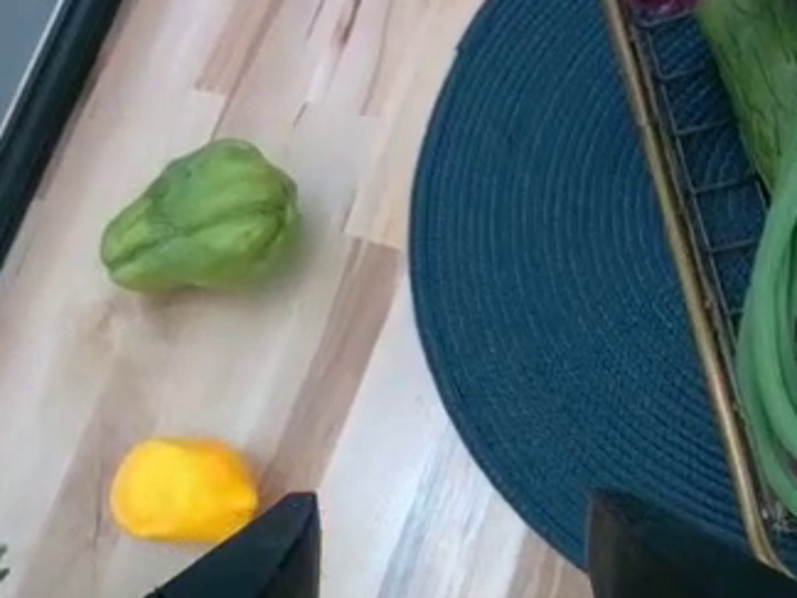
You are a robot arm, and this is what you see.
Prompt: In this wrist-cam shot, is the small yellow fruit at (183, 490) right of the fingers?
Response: No.

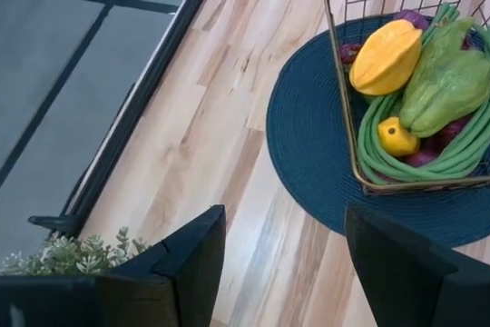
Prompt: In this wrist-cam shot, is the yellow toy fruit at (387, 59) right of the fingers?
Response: Yes.

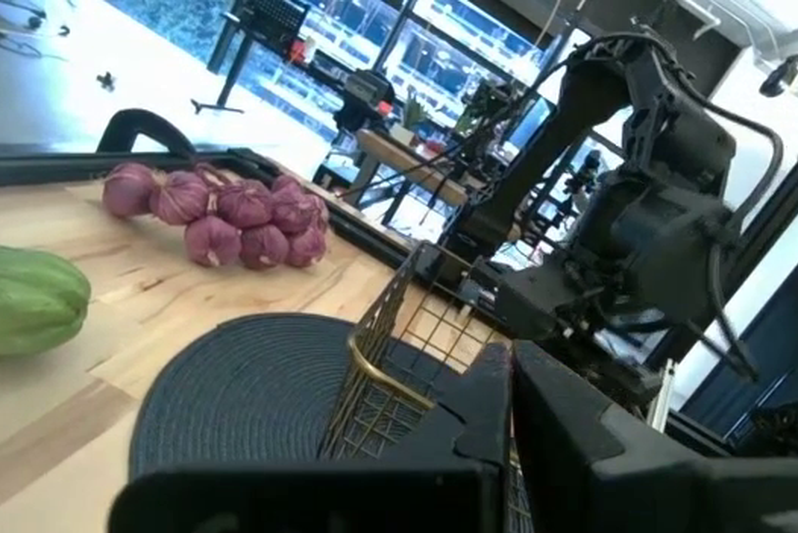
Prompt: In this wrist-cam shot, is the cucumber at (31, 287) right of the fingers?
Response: No.

